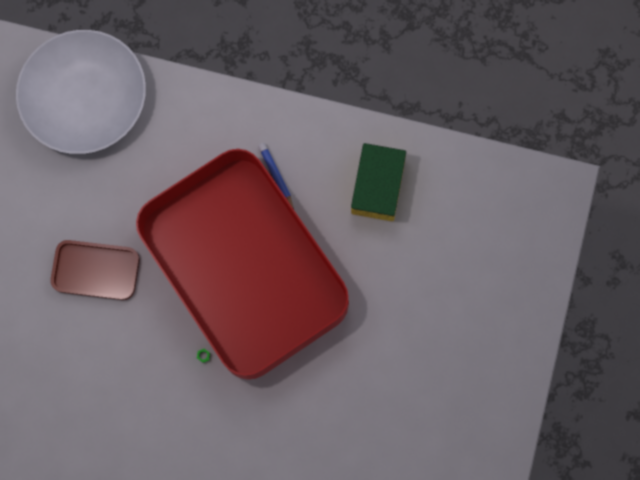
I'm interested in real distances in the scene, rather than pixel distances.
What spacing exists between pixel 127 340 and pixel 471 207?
48.6cm

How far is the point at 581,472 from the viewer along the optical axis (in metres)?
2.41

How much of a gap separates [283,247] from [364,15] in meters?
1.11

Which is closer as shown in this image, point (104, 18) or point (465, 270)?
point (465, 270)

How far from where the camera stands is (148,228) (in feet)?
5.42

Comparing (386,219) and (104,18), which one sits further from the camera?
(104,18)

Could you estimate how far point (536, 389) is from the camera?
1.59m

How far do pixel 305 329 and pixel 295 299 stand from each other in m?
0.04

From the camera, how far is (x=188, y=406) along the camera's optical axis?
160.2 centimetres

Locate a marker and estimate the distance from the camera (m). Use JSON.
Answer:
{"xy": [275, 172], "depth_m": 1.654}

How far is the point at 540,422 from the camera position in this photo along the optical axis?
1.58 metres

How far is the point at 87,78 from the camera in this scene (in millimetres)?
1697

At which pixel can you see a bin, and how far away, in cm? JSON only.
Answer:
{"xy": [243, 263], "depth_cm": 163.7}

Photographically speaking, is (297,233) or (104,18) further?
(104,18)

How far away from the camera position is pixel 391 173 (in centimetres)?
162.2

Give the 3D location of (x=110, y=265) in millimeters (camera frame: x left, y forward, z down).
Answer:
(277, 1641, 34)

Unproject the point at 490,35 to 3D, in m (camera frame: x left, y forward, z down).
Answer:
(-0.359, 2.610, -0.430)

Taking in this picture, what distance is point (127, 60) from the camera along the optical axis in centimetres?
168.0

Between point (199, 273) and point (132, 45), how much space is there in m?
1.12
